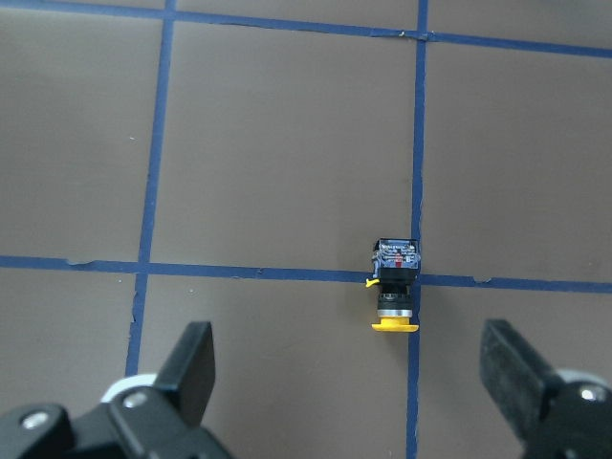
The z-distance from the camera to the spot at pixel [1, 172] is 38.5 centimeters.
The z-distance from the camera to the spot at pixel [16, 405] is 36.1 centimeters.
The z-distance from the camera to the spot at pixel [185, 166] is 39.8 centimeters.
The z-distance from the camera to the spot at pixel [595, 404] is 9.5 centimeters.
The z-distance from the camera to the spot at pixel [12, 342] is 36.7 centimeters.
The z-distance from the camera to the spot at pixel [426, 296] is 40.1 centimeters.
